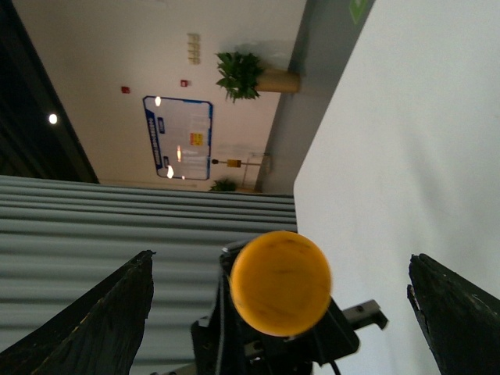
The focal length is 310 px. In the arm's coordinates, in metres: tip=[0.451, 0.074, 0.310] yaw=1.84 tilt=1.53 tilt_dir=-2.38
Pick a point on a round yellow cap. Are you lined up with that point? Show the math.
Round yellow cap: pixel (281, 283)
Spot straight below the gripper: right of the image
Error right in the image ≈ -0.027 m
Error up in the image ≈ 0.000 m
Image right, in the arm's axes = (cos(yaw), sin(yaw)) = (cos(1.84), sin(1.84)) = (-0.266, 0.964)
Image up, in the arm's axes = (-sin(yaw), cos(yaw)) = (-0.964, -0.266)
Move = error right × image right + error up × image up = -0.027 × (-0.266, 0.964) + 0.000 × (-0.964, -0.266) = (0.007, -0.026) m
Target = tip + move = (0.451, 0.074) + (0.007, -0.026) = (0.458, 0.048) m
Distance to move = √(0.007² + (-0.026)²) = 0.027 m
Lined up (within 0.02 m)? 0.027 ≥ 0.02, so no
